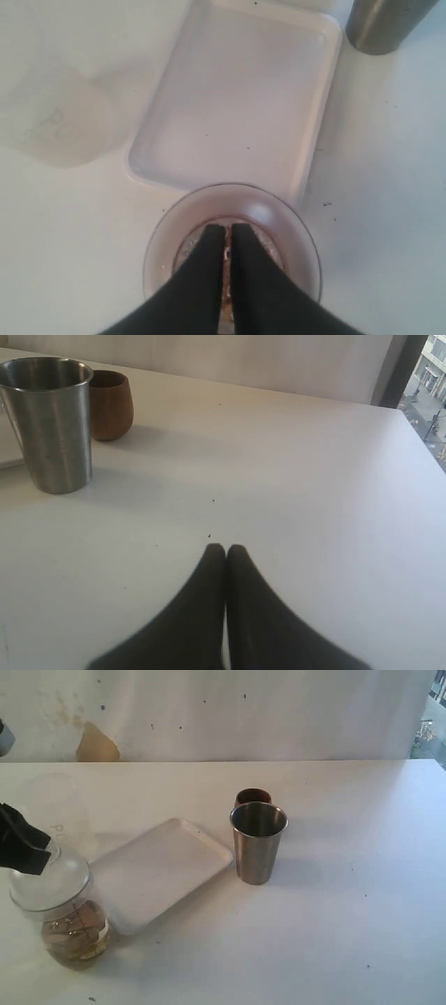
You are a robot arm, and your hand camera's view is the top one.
How far ahead, along the approach direction, is the tray near (237, 97) from the gripper fingers? Use centimetres. Roughly is fine. Digits only.
26
Does the end effector have to travel left to line up with the tray near (237, 97)?
No.
